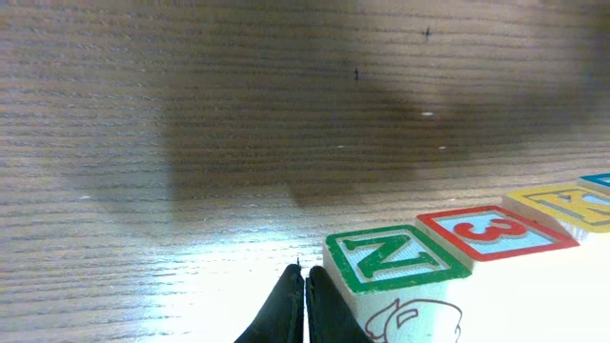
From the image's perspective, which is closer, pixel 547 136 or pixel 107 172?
pixel 107 172

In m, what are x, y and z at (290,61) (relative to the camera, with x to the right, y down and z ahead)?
(-0.007, -0.045, 0.126)

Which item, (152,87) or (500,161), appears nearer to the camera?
(152,87)

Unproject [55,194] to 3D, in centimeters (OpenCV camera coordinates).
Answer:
(-9.2, 0.8, 11.2)

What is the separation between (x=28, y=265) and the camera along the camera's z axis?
0.11 metres

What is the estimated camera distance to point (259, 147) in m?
0.13

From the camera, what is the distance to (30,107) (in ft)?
0.35

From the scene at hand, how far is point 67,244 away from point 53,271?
0.44 inches

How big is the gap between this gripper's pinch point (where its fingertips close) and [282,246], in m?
0.04

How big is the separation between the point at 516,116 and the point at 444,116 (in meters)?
0.04

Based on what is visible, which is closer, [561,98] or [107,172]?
[107,172]

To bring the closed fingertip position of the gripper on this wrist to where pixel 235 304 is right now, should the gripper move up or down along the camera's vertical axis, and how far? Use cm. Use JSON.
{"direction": "down", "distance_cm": 2.3}

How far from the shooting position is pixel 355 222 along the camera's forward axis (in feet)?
0.46

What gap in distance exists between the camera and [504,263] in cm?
7.3

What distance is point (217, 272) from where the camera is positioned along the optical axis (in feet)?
0.42

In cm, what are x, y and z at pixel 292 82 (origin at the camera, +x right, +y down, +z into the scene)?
(-0.6, -3.7, 12.7)

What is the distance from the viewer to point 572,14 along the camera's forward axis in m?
0.15

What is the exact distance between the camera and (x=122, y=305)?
122mm

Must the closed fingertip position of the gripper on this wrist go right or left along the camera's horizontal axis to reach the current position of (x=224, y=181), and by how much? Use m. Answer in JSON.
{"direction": "left", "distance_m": 0.032}

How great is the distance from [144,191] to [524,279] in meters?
0.12

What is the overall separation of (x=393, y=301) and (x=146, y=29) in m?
0.12

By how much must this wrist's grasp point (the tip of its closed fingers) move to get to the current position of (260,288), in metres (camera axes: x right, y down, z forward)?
(-0.019, 0.017, 0.039)

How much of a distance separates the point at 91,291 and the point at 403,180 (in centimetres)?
13.7

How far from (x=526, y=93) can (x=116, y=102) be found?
0.609ft

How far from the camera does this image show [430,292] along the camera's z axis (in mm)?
70
